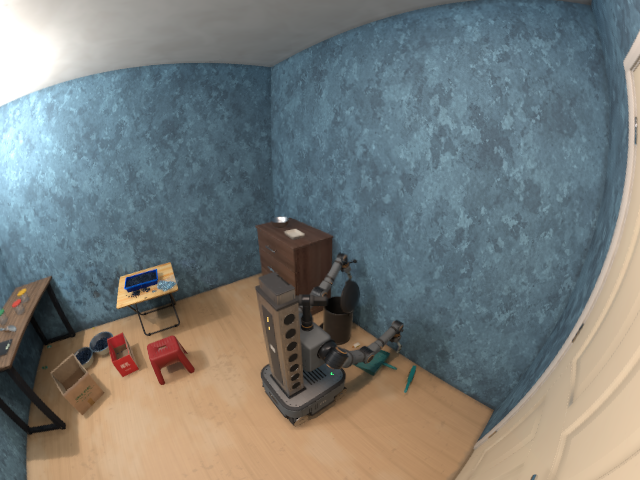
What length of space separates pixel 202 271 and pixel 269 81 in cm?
226.8

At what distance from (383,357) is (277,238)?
133.4cm

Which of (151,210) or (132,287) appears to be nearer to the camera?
(132,287)

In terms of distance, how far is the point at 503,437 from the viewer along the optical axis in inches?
25.17

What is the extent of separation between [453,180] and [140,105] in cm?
257.3

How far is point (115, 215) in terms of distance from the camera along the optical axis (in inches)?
67.46

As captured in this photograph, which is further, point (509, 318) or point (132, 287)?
point (132, 287)

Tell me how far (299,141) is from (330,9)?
1.262 metres

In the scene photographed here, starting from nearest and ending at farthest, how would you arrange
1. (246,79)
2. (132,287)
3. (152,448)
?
(152,448), (132,287), (246,79)

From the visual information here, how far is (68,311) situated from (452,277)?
11.521 ft

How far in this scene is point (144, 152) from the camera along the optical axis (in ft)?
5.701

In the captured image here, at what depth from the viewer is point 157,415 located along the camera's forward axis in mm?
1103

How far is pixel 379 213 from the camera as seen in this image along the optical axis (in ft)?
5.412

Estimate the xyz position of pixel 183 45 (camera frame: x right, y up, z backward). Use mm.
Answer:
(-1092, 1555, -1274)

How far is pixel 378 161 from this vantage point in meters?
1.538

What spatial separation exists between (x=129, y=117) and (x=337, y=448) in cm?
302.1

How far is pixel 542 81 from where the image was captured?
601mm

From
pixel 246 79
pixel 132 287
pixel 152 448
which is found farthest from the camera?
pixel 246 79

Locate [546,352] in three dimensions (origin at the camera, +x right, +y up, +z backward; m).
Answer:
(1.139, -0.566, -0.741)

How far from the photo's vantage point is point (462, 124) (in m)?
1.024

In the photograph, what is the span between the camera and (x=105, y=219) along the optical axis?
165.1 cm

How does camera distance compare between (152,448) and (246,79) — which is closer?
(152,448)

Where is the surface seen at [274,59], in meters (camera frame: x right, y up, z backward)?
(-0.465, 1.844, -1.970)
